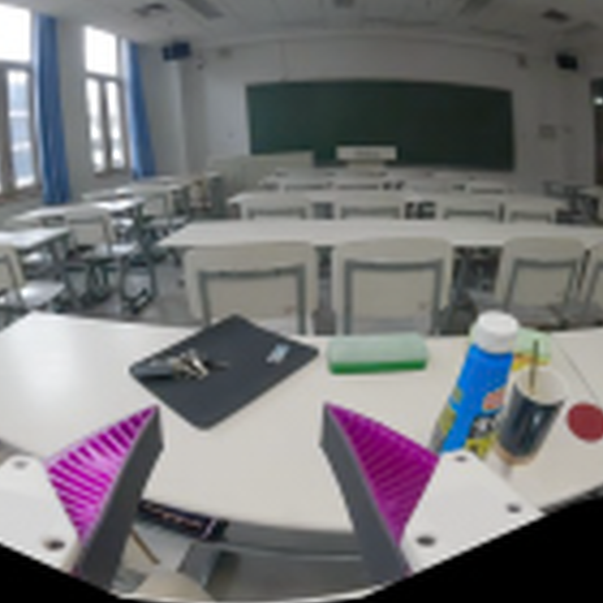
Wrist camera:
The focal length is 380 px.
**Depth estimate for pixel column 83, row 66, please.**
~339 centimeters

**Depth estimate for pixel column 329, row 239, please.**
~139 centimeters

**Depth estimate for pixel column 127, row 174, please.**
~489 centimeters

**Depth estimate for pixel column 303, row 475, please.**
~40 centimeters

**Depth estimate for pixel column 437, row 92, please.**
~510 centimeters

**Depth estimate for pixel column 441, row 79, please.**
~508 centimeters

